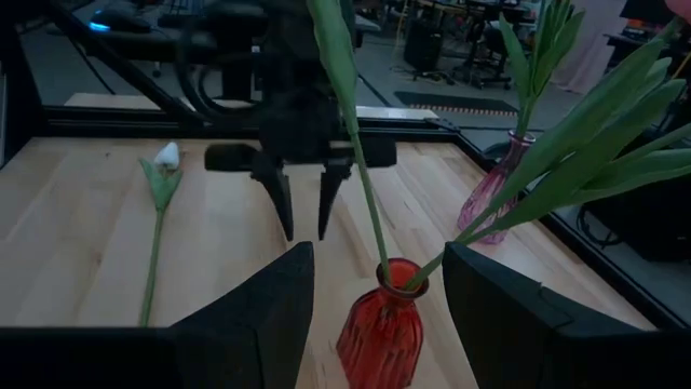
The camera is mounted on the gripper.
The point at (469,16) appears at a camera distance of 436.3 centimeters.
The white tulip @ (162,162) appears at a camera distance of 47.2 centimeters.
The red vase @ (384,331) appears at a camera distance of 23.6 centimeters.
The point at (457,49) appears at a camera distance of 463.1 centimeters.
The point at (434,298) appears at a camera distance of 37.2 centimeters.
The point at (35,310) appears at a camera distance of 29.0 centimeters.
